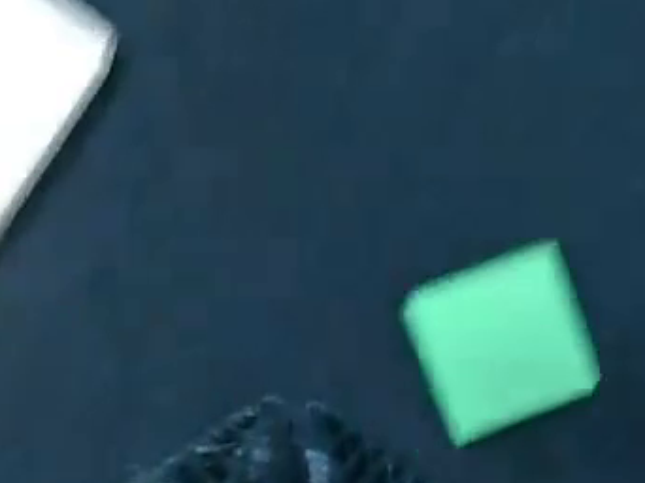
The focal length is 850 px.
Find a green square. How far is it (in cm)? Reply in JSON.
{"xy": [498, 333], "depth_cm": 19.8}
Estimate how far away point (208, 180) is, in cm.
19.0
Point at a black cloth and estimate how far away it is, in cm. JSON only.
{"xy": [385, 82], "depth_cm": 19.2}
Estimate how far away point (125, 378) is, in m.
0.193
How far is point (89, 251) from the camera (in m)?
0.188
